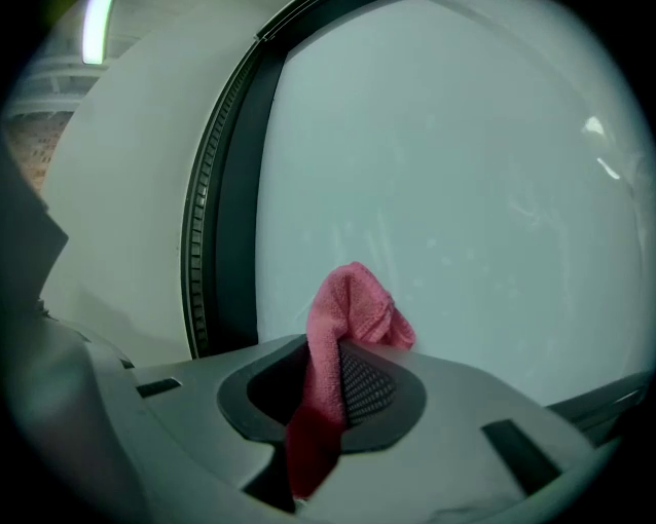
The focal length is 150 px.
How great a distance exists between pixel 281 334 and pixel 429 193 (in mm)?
199

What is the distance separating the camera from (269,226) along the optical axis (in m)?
0.18

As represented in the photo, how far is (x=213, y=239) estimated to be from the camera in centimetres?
17.1

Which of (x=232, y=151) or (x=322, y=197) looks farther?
(x=232, y=151)

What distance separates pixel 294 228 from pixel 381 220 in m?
0.09

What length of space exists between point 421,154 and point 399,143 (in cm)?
2.0

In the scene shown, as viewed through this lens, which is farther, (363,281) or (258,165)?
(258,165)

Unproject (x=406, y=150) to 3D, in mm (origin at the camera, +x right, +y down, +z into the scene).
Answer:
(58, -82, 92)

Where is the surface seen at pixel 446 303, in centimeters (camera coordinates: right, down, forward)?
(7.3, 2.6, 8.1)

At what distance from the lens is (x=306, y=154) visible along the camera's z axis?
0.491ft

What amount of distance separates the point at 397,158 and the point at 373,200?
0.04 metres

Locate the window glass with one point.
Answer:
(463, 184)

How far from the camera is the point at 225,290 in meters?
0.18

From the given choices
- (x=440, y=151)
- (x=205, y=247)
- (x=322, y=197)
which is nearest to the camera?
(x=440, y=151)

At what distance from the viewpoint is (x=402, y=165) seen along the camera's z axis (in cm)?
9.5

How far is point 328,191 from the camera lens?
0.13m

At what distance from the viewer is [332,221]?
0.13 m

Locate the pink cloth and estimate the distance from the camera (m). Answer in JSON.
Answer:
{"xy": [347, 306], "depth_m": 0.106}

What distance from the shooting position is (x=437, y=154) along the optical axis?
8.0 centimetres
